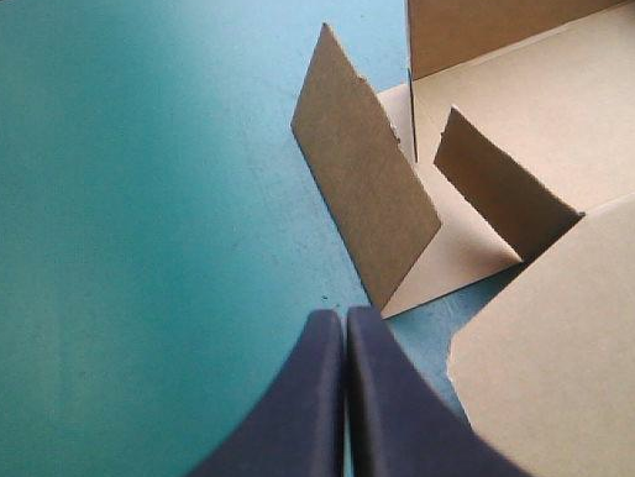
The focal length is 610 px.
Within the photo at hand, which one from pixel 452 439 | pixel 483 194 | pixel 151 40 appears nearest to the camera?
pixel 452 439

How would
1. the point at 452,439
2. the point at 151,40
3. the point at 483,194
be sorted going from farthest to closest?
the point at 151,40 → the point at 483,194 → the point at 452,439

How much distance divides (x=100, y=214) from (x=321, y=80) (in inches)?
7.56

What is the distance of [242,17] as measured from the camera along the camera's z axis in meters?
0.550

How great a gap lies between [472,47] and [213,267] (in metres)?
0.259

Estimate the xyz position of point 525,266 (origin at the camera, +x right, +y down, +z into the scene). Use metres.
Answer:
(0.135, 0.018, 0.397)

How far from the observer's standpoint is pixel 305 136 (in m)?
0.455

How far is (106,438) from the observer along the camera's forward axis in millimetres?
379

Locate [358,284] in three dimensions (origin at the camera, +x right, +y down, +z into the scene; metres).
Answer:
(0.027, 0.030, 0.405)

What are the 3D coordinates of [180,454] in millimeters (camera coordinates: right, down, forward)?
(-78, 124, 369)

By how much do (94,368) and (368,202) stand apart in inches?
8.01

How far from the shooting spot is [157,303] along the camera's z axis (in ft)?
1.374

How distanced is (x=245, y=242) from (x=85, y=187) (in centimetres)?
14.1

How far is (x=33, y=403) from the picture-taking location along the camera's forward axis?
39.6cm

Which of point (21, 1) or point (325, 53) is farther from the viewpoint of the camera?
point (21, 1)

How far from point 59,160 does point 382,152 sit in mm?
275

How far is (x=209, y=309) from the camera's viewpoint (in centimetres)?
41.1

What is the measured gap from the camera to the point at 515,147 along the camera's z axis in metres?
0.441

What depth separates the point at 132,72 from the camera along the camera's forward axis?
53.2cm

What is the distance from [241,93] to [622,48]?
0.305 metres

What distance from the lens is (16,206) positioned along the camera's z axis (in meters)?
0.475
